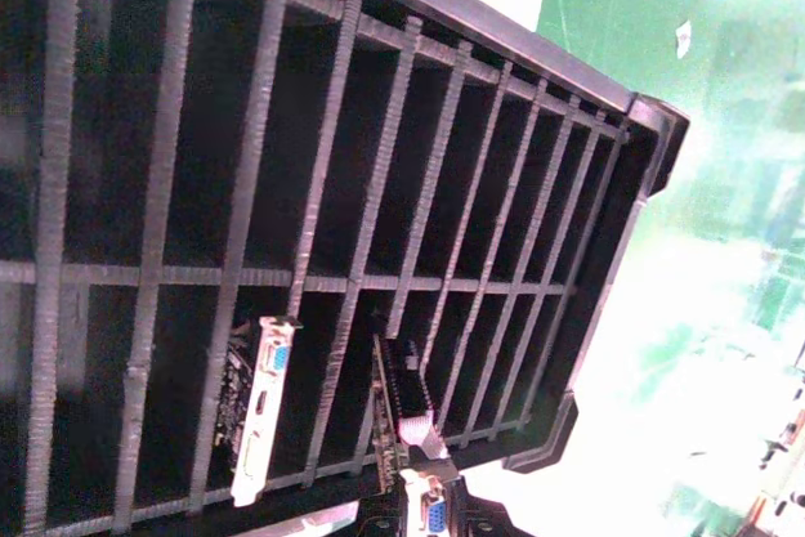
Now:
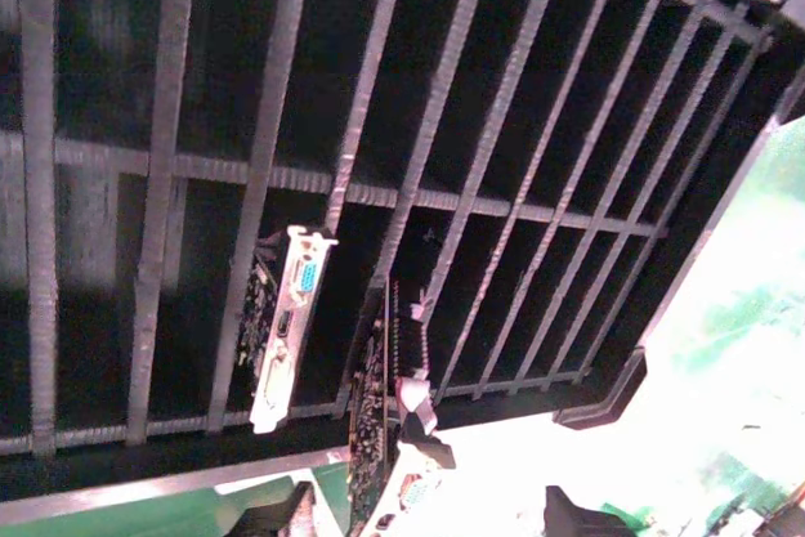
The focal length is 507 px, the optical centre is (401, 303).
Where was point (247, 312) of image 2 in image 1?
[223, 395]
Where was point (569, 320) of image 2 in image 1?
[505, 373]
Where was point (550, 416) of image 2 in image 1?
[500, 463]
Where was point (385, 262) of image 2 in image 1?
[341, 339]
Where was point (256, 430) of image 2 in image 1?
[237, 504]
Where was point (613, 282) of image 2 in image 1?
[538, 337]
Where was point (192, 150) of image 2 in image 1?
[174, 261]
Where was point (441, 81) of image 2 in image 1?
[375, 189]
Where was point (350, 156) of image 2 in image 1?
[306, 254]
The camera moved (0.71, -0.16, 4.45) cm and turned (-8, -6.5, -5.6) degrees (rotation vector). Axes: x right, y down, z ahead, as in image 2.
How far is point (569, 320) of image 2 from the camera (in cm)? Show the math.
Same point in image 1: (505, 373)
Lens distortion: small
Without the rotation = (505, 373) rotated by (8, 6.5, 5.6) degrees = (561, 316)
Parallax in x = 561 - 569 = -8 px, too small to triangulate
Depth ≈ 39.0 cm
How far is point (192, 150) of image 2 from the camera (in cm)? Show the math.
Same point in image 1: (174, 261)
Lens distortion: small
Without the rotation = (174, 261) rotated by (8, 6.5, 5.6) degrees = (244, 173)
Parallax in x = 244 - 192 = 52 px
Pixels from centre = 244 - 401 = -157 px
Depth = (focal length · move right - pixels from centre · move ahead) / parallax = (507 · 0.71 - (-157) · 4.45) / 52 = (359.97 - (-698.65)) / 52 = 1058.62 / 52 = 20.4 cm
